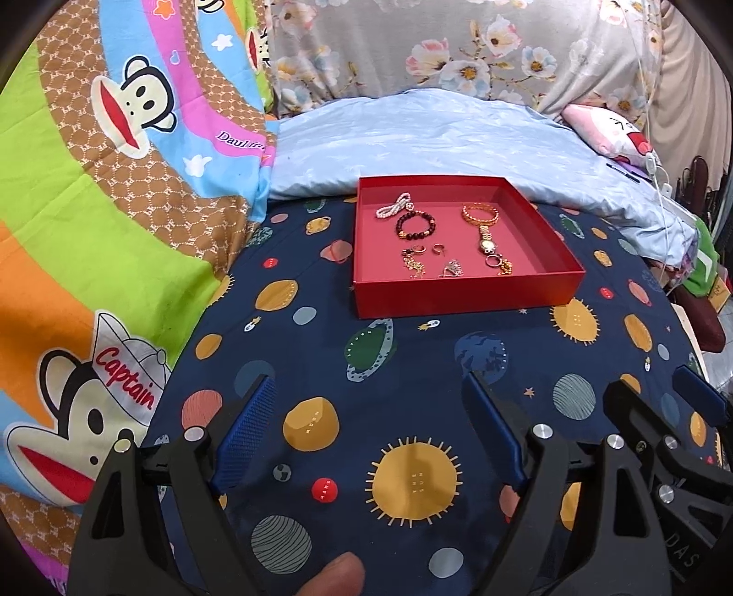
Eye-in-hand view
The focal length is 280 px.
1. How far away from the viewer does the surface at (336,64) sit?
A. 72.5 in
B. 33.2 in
B
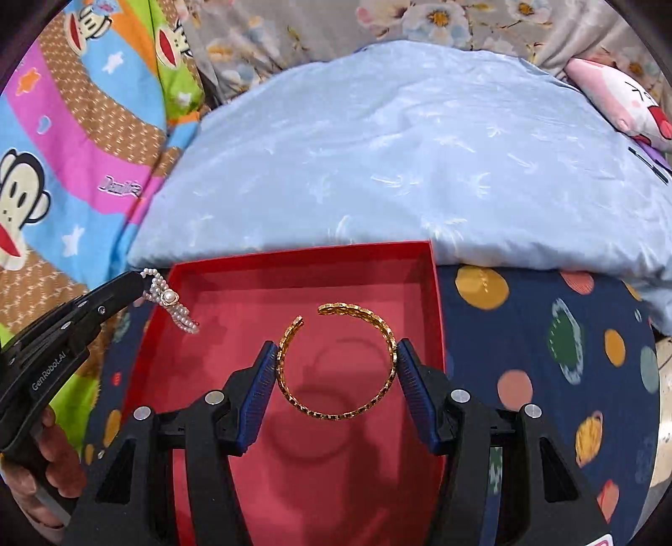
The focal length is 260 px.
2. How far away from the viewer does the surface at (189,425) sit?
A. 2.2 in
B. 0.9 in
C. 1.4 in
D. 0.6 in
A
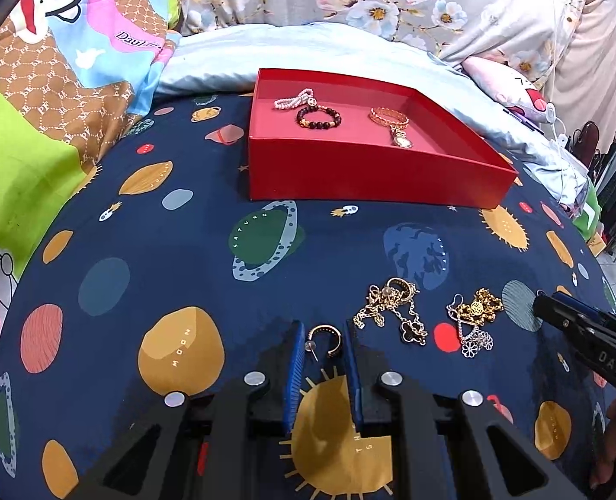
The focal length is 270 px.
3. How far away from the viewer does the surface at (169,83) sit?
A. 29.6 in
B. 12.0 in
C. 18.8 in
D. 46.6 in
B
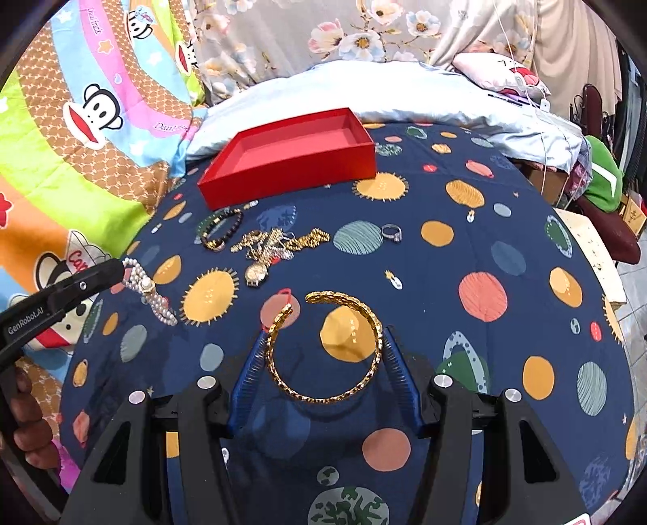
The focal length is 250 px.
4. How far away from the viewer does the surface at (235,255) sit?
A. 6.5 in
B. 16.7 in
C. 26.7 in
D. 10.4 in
D
